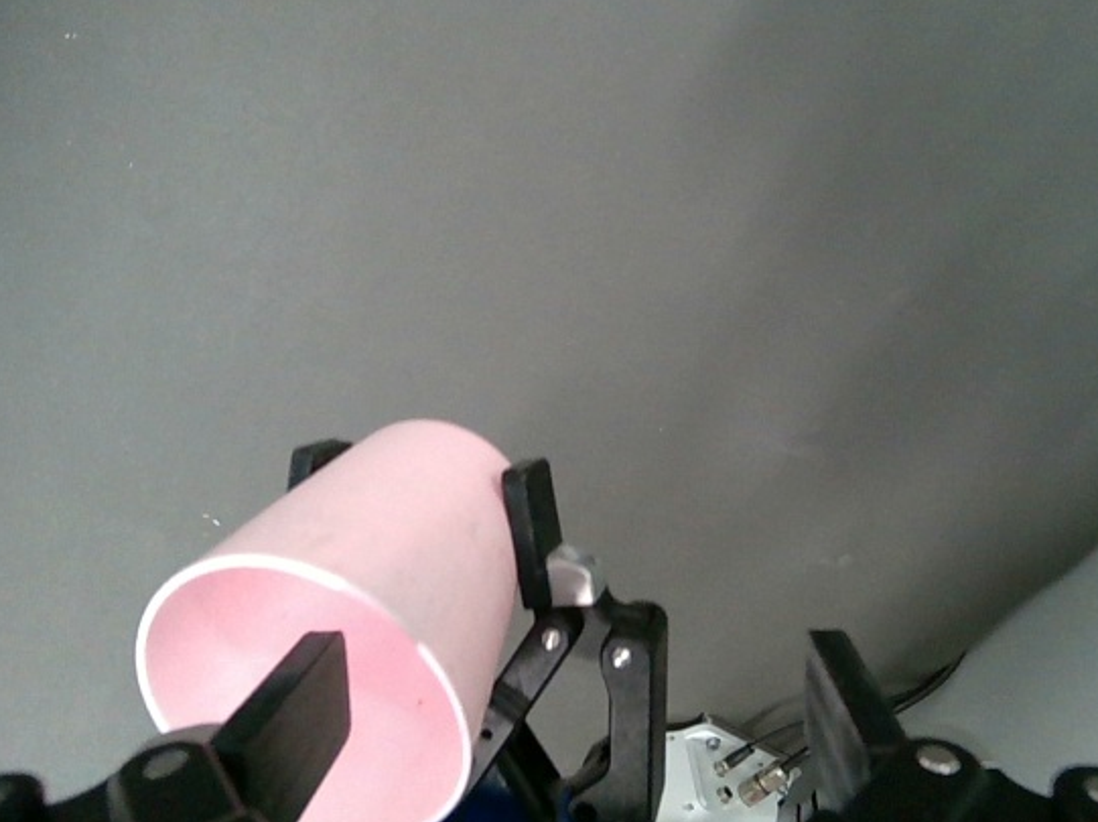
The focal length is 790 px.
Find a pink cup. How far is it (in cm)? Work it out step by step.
Position in the image: (386, 551)
Endpoints: (175, 574), (498, 662)
Size in the image = √((498 - 175)² + (662 - 574)²) = 335 px
Real size ≈ 7.7 cm
Depth = focal length · real size / size in the image = 790 · 7.7 / 335 = 18.2 cm
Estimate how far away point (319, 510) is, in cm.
18.4
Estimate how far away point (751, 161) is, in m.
0.554
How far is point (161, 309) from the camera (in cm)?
58.5
